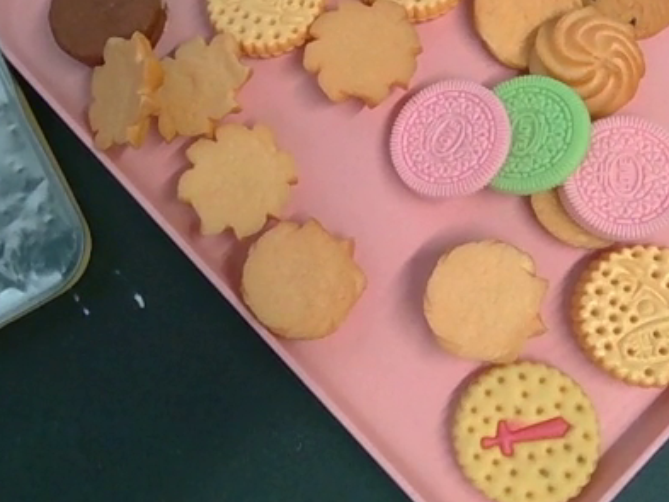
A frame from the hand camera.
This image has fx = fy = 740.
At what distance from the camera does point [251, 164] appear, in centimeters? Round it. 27 cm.
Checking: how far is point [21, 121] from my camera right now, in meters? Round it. 0.29 m.
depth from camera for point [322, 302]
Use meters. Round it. 0.25 m.
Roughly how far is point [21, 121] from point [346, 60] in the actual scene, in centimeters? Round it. 13 cm.
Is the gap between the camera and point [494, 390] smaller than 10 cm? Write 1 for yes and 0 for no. 0
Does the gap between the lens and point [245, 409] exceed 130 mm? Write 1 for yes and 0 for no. 1
